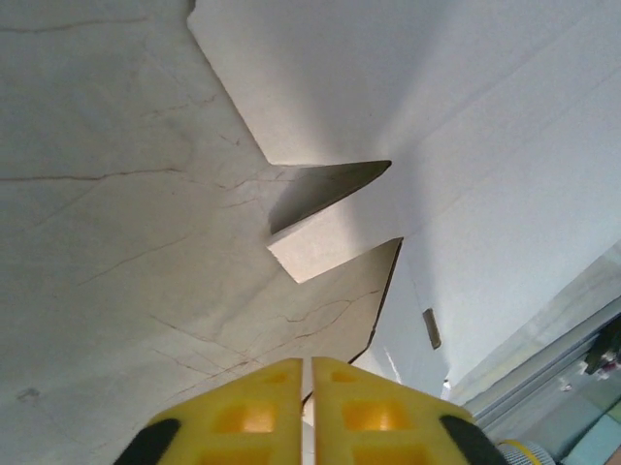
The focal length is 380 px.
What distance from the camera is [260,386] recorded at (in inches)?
2.93

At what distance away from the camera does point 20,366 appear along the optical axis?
0.081m

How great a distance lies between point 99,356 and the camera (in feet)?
0.295

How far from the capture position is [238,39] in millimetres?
70

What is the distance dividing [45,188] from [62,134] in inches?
0.41

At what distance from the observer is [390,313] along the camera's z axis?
142 millimetres

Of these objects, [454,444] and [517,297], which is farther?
[517,297]

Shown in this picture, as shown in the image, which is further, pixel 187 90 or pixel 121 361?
pixel 121 361

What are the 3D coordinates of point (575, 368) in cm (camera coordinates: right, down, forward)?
(27.3, 13.6, 38.0)

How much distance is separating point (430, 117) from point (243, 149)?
0.053 m

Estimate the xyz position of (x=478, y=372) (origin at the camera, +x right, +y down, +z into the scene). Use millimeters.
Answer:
(108, 86, 234)

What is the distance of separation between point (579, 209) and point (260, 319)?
6.56 inches

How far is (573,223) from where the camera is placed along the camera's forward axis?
0.616ft

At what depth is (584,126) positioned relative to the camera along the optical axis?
0.474 feet

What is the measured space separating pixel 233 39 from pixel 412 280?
0.102 m

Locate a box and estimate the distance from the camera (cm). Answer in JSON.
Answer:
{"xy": [485, 144], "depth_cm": 12.0}

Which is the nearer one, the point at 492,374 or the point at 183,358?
the point at 183,358

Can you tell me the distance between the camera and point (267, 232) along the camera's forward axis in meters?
0.096
